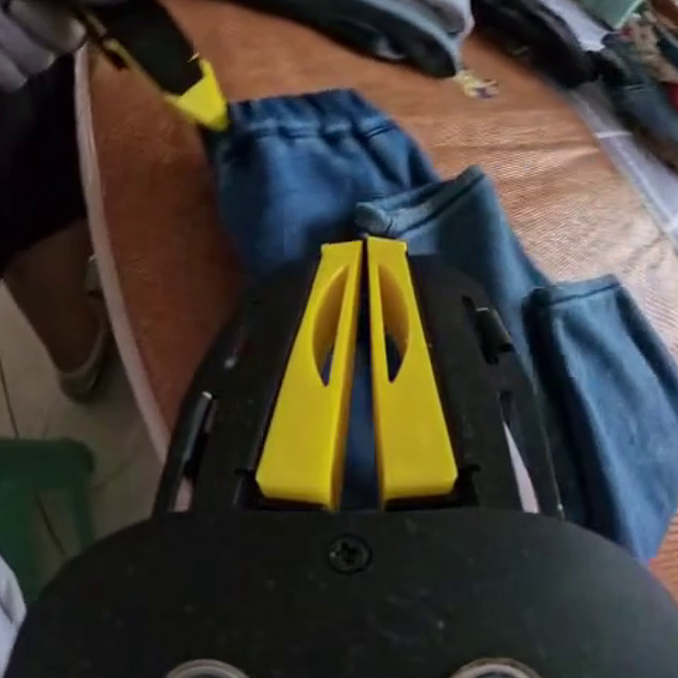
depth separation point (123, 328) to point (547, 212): 9 inches
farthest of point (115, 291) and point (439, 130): Point (439, 130)
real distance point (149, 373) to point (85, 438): 32 inches
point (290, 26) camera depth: 20 inches
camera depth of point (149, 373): 13 inches
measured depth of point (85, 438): 36 inches
